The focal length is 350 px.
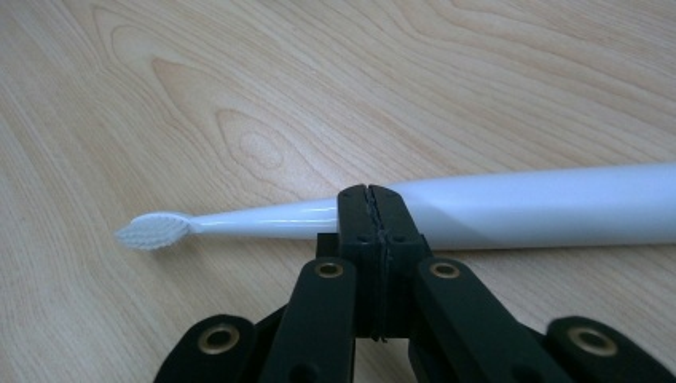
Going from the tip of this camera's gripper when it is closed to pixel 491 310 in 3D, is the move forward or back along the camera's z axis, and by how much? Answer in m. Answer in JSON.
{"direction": "back", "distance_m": 0.054}

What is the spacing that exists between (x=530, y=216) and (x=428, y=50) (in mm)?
94

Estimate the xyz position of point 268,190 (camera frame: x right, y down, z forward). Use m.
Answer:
(-0.028, 0.000, 0.143)

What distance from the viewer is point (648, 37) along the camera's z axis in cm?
15.0

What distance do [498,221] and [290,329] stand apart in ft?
0.269

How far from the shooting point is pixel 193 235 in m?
0.139

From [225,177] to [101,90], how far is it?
95 mm

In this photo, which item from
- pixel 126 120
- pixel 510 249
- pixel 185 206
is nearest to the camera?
pixel 510 249

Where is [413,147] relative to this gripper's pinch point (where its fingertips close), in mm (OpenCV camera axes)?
(23, -24, 30)

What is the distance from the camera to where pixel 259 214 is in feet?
0.338

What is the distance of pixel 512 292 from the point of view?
4.52 inches

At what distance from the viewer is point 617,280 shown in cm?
11.2

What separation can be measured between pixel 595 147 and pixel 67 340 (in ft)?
0.694

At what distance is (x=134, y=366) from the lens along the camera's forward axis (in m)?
0.120

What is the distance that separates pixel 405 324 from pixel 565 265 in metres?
0.072

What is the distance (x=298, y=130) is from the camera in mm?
154

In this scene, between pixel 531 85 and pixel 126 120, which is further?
pixel 126 120

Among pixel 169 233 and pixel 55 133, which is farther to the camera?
pixel 55 133

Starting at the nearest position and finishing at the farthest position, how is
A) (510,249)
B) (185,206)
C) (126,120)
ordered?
1. (510,249)
2. (185,206)
3. (126,120)

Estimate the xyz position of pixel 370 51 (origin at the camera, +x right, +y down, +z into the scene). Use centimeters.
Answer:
(1.6, -6.7, 16.7)

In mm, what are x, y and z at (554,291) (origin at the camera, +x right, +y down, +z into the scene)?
(71, 33, 113)

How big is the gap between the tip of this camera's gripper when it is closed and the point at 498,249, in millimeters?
51

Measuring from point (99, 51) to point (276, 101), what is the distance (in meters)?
0.116

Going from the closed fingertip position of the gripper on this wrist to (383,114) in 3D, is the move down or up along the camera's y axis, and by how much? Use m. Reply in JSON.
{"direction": "up", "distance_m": 0.040}

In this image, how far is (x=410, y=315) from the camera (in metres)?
0.078

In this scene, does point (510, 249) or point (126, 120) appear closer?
point (510, 249)

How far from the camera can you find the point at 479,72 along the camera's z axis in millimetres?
154
